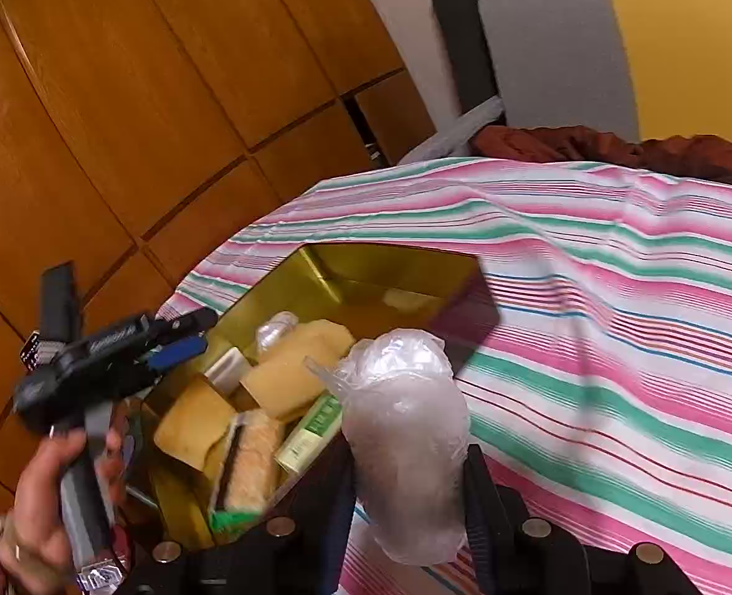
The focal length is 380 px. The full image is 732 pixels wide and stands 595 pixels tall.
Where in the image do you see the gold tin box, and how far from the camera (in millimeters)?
(344, 291), 427 millimeters

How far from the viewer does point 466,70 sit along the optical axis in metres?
1.026

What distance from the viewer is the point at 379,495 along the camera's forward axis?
0.311ft

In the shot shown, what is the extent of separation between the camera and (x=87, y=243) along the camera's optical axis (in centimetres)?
75.7

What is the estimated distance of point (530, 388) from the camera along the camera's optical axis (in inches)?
8.30

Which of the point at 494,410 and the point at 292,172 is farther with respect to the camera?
the point at 292,172

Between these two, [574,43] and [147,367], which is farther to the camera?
[574,43]

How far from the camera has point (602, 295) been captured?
23.4 cm

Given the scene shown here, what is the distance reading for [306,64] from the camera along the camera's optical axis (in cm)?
107.9

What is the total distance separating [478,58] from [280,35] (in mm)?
612

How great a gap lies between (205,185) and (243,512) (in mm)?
938

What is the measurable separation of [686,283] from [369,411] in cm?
25.5

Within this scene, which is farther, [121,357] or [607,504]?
[121,357]

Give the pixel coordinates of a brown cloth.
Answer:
(721,155)

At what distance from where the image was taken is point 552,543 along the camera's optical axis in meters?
0.058

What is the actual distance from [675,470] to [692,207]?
10.49 inches

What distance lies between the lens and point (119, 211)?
2.645 feet

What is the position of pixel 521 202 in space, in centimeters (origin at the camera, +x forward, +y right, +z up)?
(38.3, 16.4, 10.7)

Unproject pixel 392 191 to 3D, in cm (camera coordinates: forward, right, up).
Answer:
(60.5, 3.9, 17.2)
